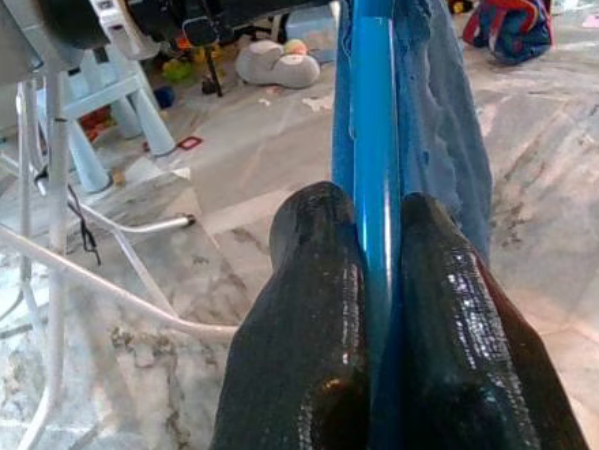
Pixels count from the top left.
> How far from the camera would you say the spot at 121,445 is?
That's 978 millimetres.
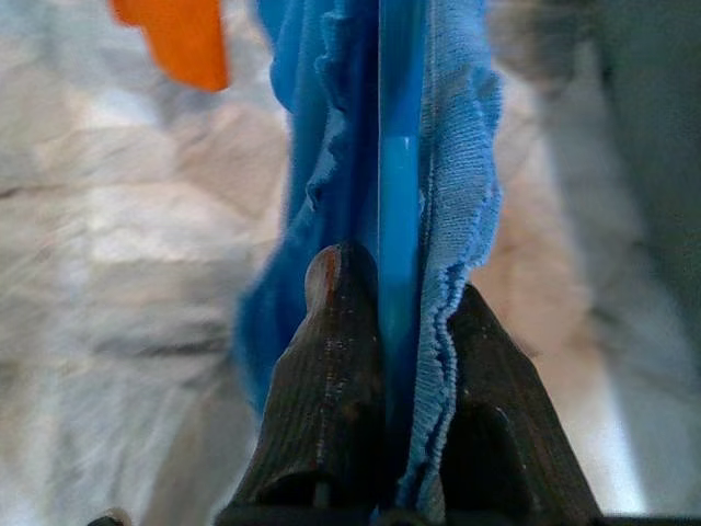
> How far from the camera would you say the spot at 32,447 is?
That's 653 millimetres.
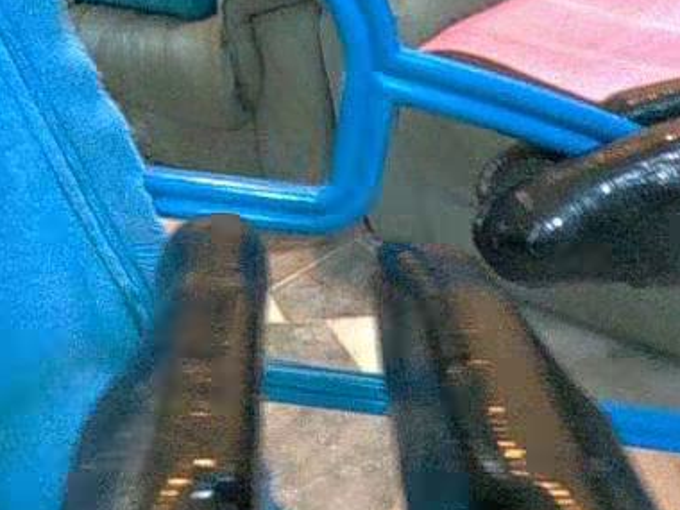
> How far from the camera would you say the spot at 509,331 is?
That's 76 millimetres.
